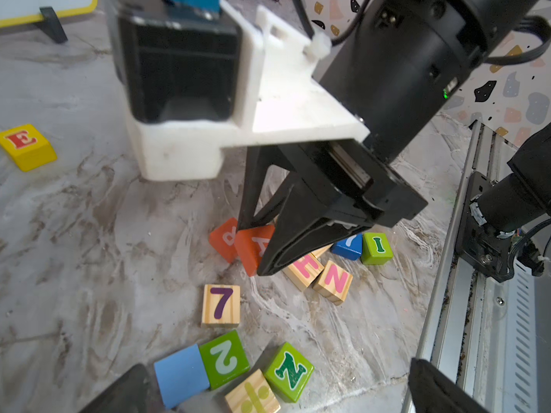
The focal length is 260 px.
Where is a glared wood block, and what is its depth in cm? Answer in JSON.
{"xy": [221, 304], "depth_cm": 21.0}
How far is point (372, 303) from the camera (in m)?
0.271
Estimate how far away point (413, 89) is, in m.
0.113
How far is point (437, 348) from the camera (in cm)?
26.8
